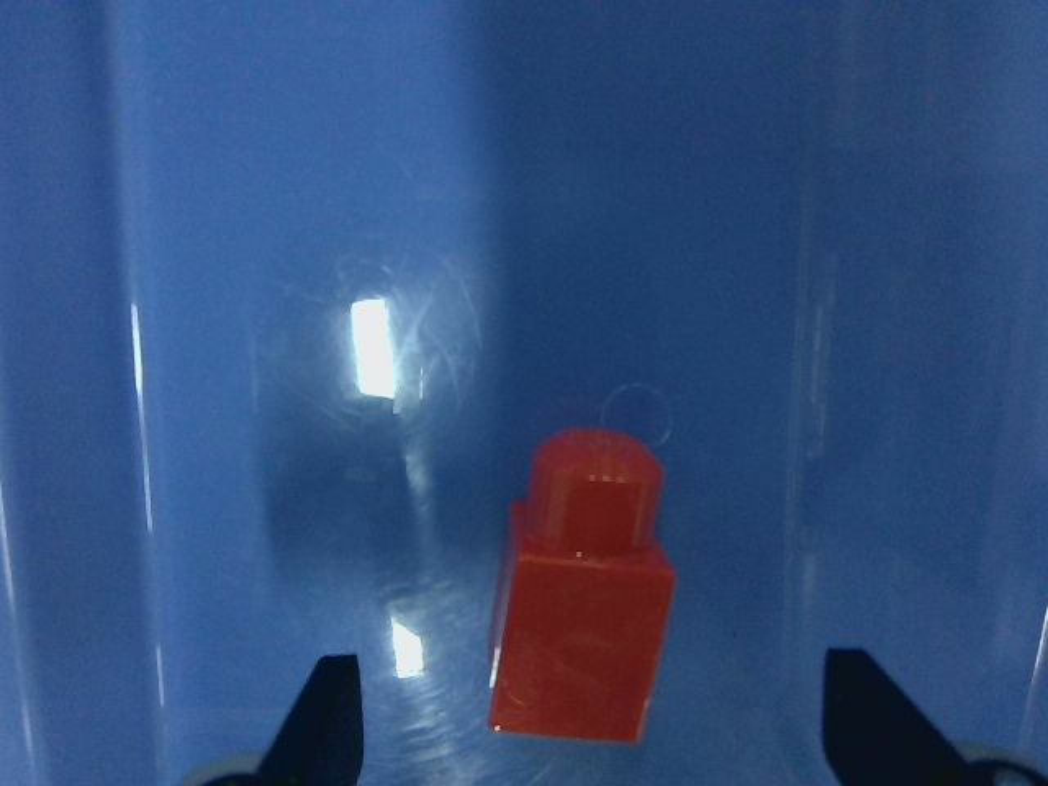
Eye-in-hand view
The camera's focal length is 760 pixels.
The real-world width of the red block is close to 0.03 meters.
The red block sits 0.14 meters from the camera.
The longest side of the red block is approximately 0.06 meters.
